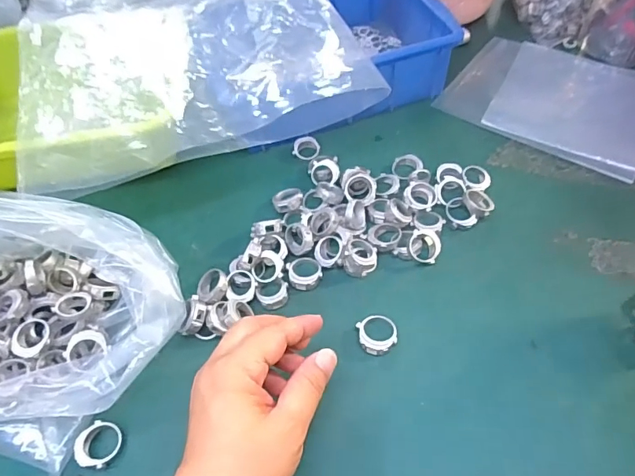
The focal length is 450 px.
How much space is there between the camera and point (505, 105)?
1.486 ft

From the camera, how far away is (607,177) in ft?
1.30

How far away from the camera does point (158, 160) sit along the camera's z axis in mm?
358

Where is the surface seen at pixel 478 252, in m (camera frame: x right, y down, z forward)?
(0.133, 0.012, 0.373)

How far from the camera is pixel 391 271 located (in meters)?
0.37

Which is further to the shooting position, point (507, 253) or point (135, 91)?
point (135, 91)

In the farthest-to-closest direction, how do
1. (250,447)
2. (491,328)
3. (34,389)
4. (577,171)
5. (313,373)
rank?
1. (577,171)
2. (491,328)
3. (34,389)
4. (313,373)
5. (250,447)

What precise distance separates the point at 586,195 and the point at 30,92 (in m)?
0.50

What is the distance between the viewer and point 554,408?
0.30 m

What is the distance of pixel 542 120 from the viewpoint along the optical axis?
1.430 feet

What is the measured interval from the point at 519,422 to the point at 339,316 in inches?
5.52

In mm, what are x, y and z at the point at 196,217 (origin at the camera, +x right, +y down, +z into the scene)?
(-114, -20, 424)

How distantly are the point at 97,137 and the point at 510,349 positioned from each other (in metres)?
0.36

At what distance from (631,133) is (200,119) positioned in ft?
1.30

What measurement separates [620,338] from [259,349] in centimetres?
25.7

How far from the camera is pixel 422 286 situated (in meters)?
0.36

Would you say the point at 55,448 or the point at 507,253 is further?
the point at 507,253

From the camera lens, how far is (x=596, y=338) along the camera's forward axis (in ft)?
1.06

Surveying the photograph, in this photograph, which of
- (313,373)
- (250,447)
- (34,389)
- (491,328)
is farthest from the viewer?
(491,328)

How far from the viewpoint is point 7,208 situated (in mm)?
281

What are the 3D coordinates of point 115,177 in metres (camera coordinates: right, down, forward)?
(-0.158, -0.047, 0.353)

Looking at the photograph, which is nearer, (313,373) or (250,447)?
(250,447)

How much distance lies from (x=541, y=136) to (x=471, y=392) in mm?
259
